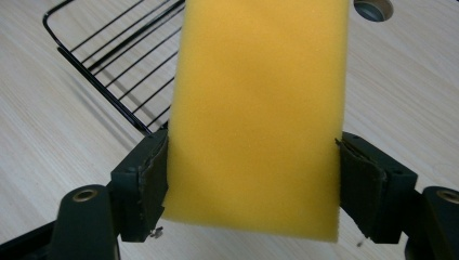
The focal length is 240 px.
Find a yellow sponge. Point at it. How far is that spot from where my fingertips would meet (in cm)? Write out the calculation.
Where the fingertips would meet: at (247, 143), depth ≈ 11.2 cm
Yellow sponge: at (259, 101), depth ≈ 9.1 cm
Ahead = object depth − fingertip depth = 9.1 − 11.2 = -2.1 cm
Right of the fingertips ≈ 0.3 cm
Down from the fingertips ≈ -1.8 cm
Straight-line distance = √(ahead² + right² + down²) = √((-2.1)² + 0.3² + (-1.8)²) = 2.8 cm
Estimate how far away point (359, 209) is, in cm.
7.6
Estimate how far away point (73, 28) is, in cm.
26.1
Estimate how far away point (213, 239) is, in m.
0.196
